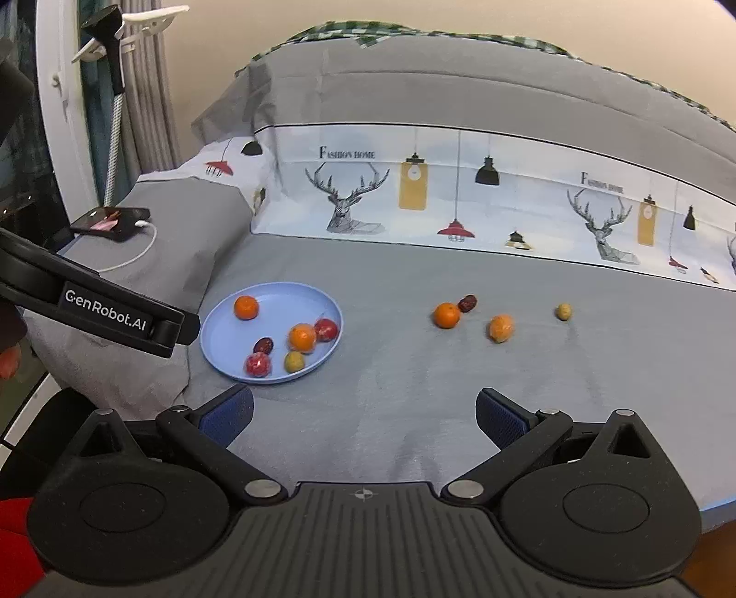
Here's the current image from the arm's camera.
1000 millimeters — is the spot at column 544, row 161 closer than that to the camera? Yes
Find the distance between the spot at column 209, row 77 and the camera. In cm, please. 83.0 centimeters
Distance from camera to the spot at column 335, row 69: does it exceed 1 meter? No
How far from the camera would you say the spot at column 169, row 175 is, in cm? 56.5 centimeters
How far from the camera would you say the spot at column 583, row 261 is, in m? 0.616 meters
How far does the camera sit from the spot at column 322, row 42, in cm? 62.4 centimeters
